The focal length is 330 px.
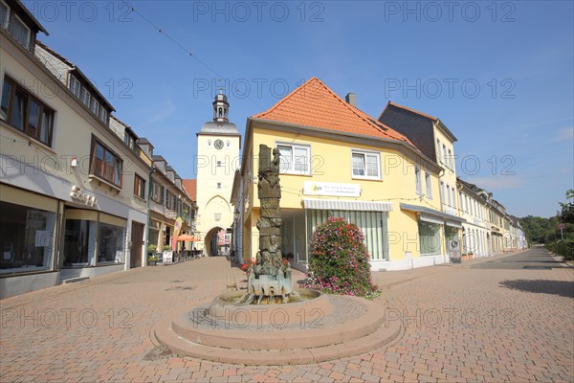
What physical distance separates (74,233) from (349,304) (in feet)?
41.7

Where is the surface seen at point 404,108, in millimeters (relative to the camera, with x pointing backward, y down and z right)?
(-25266, -6416, 9087)

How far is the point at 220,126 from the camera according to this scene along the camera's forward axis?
168ft

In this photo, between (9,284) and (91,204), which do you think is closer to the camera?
(9,284)

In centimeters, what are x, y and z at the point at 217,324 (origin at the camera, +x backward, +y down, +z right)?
(-540, 220, -115)

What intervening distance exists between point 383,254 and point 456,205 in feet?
48.4

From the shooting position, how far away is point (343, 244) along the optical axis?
348 inches

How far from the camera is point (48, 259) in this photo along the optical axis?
37.6 feet

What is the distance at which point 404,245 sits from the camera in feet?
54.7

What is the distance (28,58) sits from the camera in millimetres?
10039

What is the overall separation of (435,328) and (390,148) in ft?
41.2

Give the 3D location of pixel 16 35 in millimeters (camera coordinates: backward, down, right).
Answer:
(-10164, -4849, -8430)

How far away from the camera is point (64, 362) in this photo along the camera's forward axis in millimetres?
4453

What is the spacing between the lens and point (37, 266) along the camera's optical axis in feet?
36.1

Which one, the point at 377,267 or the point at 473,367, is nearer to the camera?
the point at 473,367

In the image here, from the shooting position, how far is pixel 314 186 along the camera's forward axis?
49.2 ft

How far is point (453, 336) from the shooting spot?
534 centimetres

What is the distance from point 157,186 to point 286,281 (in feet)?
73.0

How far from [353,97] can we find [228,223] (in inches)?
1256

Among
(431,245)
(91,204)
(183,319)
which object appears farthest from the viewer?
(431,245)

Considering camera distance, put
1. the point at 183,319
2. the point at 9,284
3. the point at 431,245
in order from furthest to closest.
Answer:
the point at 431,245
the point at 9,284
the point at 183,319

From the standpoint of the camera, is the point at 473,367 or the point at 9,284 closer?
the point at 473,367

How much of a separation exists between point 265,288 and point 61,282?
9796mm
